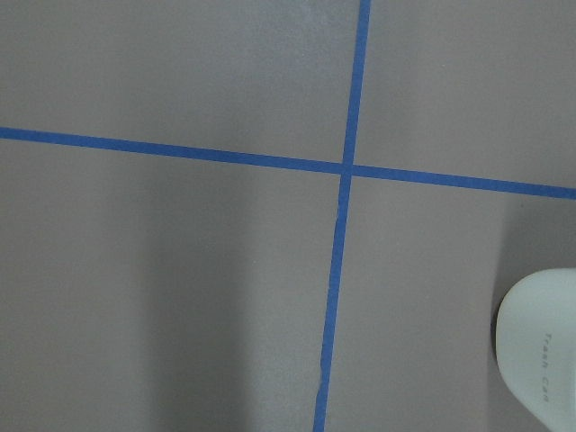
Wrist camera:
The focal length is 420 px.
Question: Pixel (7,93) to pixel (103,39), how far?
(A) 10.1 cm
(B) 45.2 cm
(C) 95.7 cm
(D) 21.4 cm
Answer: A

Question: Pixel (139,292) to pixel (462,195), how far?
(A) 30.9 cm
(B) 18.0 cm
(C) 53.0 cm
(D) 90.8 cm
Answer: A

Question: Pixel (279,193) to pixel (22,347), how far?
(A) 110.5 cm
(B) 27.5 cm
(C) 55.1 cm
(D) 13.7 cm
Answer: B

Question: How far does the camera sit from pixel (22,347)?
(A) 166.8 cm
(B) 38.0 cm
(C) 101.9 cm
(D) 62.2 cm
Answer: B

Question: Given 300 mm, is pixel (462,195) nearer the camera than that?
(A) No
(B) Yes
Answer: A

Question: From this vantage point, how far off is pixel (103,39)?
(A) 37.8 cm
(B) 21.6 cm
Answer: A

